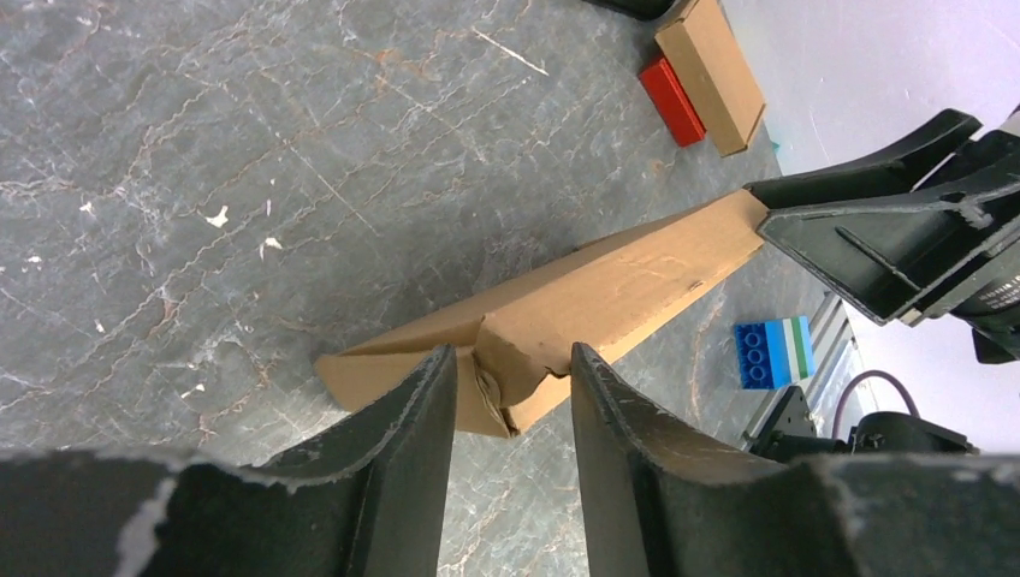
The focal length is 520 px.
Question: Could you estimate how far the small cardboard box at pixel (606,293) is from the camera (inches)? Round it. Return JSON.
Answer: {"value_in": 7}

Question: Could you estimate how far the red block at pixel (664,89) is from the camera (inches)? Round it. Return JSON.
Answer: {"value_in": 18}

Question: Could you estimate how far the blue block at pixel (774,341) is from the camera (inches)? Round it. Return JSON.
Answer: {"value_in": 19}

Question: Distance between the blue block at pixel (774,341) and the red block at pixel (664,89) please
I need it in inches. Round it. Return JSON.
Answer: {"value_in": 10}

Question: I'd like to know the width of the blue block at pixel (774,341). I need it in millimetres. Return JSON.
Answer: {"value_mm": 63}

